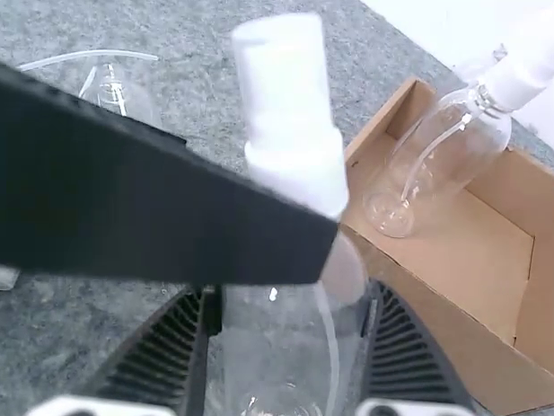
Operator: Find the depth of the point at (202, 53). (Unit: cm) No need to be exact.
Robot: 31 cm
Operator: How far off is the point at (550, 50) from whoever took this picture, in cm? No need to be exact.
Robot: 16 cm
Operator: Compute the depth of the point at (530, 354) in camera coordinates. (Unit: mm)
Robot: 222 mm
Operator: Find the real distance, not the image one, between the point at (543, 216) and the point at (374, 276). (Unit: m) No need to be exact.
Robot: 0.18 m
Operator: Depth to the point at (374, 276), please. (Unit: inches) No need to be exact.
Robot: 8 in
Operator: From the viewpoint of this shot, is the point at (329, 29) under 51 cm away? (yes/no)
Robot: yes
